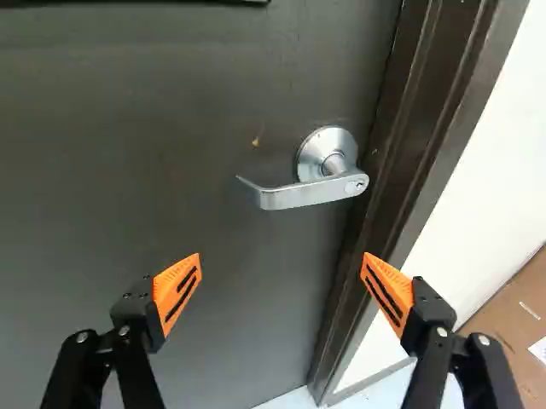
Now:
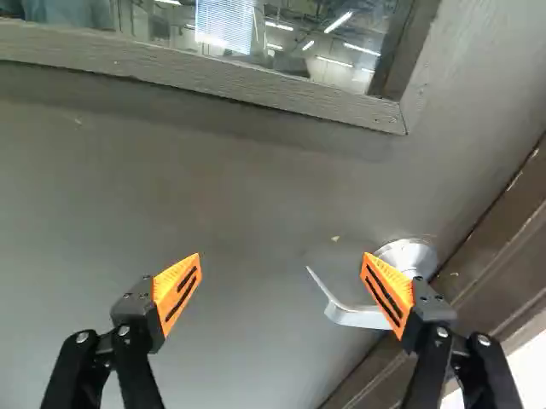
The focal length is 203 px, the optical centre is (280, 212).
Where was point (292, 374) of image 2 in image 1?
[278, 304]
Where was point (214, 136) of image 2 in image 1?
[81, 49]
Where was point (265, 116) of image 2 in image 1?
[125, 12]
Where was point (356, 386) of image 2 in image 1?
[336, 295]
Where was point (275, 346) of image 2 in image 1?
[249, 279]
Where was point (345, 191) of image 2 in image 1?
[242, 85]
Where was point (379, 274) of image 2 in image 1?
on the gripper
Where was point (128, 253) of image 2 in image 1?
[53, 214]
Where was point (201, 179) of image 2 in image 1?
[89, 104]
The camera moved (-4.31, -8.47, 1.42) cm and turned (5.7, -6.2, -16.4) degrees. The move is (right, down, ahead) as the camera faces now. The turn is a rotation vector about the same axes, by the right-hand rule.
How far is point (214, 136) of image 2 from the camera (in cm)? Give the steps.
Match in image 1: (81, 49)
Lens distortion: too large to triangulate
Depth by eye ~ 16.2 cm
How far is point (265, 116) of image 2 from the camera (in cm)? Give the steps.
Match in image 1: (125, 12)
Lens distortion: too large to triangulate
Depth by eye ~ 15.6 cm
